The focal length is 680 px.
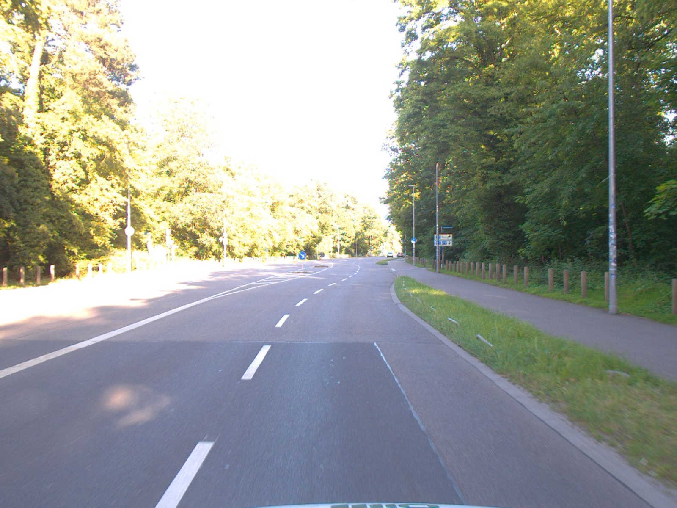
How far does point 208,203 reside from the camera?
220ft

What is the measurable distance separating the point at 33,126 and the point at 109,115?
8812 mm

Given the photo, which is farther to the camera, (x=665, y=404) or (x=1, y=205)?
(x=1, y=205)

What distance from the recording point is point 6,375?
339 inches

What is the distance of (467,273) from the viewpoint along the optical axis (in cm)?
3992

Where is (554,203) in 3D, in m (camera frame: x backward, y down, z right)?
(-28.34, -2.00, 8.98)

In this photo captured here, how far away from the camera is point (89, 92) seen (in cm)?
3718

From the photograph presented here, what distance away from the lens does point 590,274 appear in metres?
21.9

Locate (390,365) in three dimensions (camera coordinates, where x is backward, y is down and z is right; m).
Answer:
(-9.59, 1.49, 0.73)

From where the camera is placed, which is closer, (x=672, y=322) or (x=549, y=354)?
(x=549, y=354)

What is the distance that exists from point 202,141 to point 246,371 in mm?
64051

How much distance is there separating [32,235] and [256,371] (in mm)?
31151

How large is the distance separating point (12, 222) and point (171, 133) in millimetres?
37531

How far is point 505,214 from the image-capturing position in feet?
116

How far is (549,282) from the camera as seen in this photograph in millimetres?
23491

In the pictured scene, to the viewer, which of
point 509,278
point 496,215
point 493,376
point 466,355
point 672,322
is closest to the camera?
point 493,376

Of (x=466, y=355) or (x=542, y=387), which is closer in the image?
(x=542, y=387)

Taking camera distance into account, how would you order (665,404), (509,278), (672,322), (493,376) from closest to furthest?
(665,404), (493,376), (672,322), (509,278)

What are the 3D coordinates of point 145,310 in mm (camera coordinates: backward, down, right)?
(-18435, 1436, -5182)

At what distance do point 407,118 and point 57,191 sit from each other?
71.3 feet

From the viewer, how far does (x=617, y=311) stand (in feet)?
54.5

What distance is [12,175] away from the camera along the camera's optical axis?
33.7 metres

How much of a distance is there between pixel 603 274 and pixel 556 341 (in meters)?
13.1
